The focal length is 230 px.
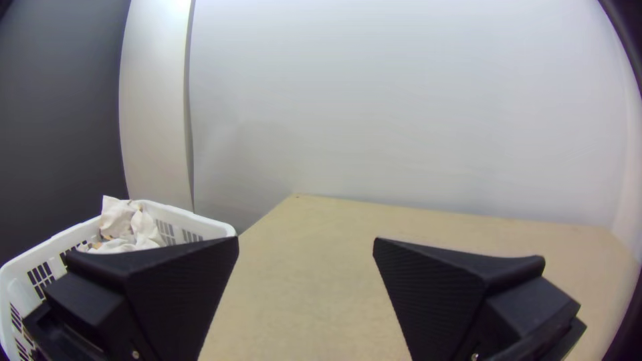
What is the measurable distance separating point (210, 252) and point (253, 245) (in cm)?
25.4

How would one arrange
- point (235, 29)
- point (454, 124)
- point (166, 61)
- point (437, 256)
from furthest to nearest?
point (166, 61), point (235, 29), point (454, 124), point (437, 256)

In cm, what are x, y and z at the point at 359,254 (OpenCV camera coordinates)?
(7.5, 9.5, 30.0)

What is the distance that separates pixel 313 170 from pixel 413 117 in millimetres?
289

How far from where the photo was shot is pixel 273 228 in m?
0.366

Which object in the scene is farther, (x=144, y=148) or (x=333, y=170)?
(x=144, y=148)

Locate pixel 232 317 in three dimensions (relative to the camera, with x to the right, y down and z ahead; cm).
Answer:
(-7.3, 13.3, 19.6)

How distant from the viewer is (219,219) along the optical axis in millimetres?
752

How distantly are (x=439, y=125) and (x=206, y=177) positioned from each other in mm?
703

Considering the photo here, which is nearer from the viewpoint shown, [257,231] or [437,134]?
[257,231]

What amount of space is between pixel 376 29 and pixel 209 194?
70.3 cm

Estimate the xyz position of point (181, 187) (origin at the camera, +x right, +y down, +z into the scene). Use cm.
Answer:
(-46.4, 1.0, 78.2)

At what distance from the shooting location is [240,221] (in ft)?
2.367

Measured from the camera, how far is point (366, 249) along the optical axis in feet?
1.024

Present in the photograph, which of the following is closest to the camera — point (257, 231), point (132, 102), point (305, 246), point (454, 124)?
point (305, 246)

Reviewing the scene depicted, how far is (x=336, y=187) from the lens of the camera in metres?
0.592

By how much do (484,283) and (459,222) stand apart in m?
0.418

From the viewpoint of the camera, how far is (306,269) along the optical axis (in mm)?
273

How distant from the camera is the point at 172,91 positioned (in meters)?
0.673

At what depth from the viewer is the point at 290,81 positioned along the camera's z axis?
0.550 meters

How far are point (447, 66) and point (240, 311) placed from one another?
618mm

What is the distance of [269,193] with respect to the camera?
2.155 feet
